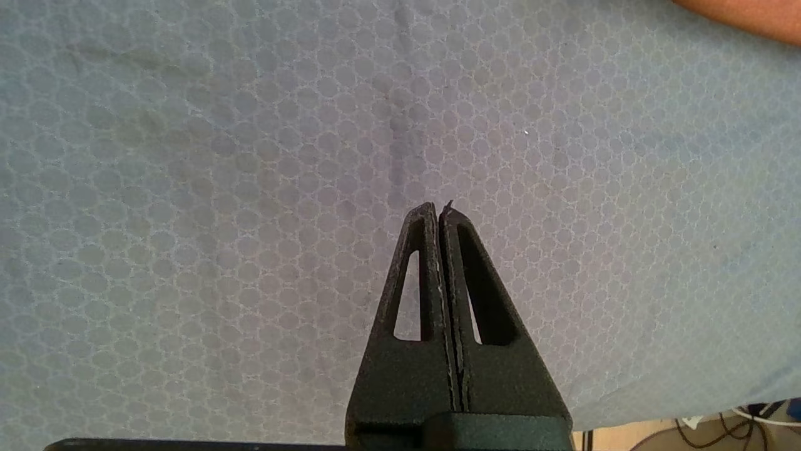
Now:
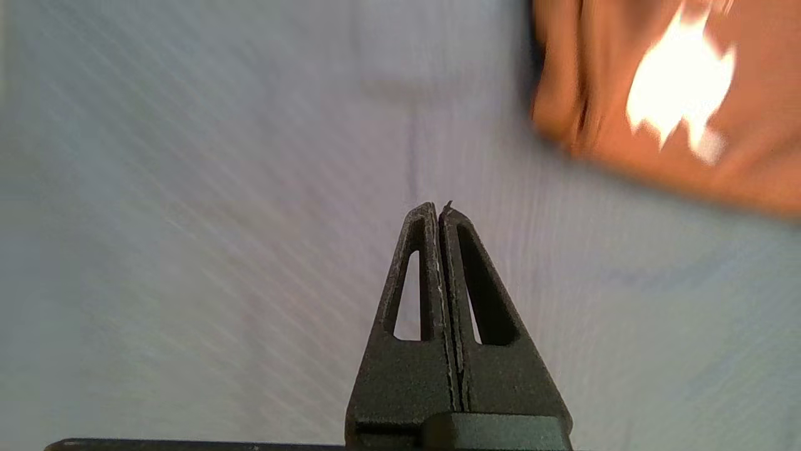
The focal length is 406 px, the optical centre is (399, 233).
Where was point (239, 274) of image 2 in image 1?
[190, 172]
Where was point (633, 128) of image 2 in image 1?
out of view
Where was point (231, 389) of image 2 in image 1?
[201, 311]
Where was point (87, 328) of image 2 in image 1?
out of view
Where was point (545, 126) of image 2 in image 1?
out of view
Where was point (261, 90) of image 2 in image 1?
out of view
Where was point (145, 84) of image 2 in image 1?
out of view
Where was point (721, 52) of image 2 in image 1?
out of view
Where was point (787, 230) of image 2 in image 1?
out of view
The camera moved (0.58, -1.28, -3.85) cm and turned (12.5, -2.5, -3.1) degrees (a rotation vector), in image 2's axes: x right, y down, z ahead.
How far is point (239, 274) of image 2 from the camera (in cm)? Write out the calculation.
In image 1: (190, 172)
Lens distortion: small
Without the rotation = (190, 172) rotated by (-12.5, 2.5, 3.1) degrees = (215, 251)
Parallax in x = 215 - 239 = -24 px
Pixels from centre = 215 - 399 = -184 px
Depth = (focal length × move right - pixels from centre × move ahead) / parallax = (406 × 0.58 - (-184) × (-3.85)) / (-24) = (235.48 - 708.4) / (-24) = -472.92 / (-24) = 19.7 cm
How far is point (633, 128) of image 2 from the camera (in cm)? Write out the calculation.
In image 1: out of view, so can't triangulate
Depth ≈ 17.3 cm
